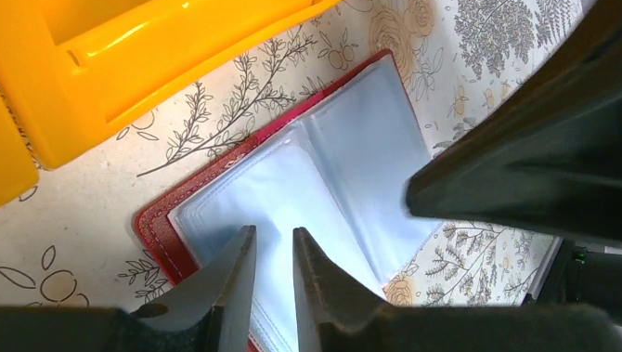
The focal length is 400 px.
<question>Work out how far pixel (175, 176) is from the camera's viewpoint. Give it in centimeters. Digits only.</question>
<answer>13.7</answer>
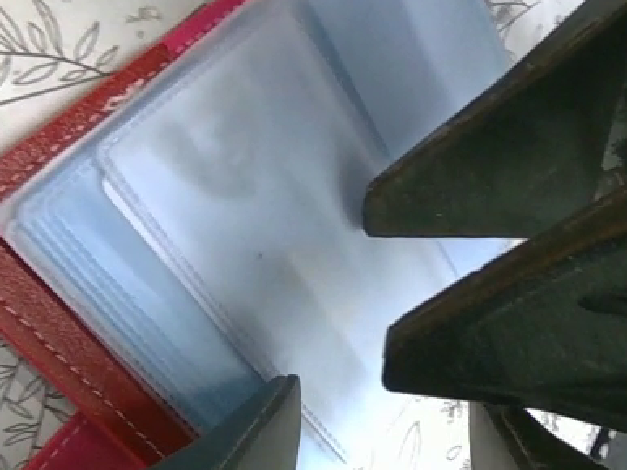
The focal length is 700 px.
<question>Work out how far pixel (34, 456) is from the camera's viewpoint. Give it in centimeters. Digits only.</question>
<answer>12.5</answer>
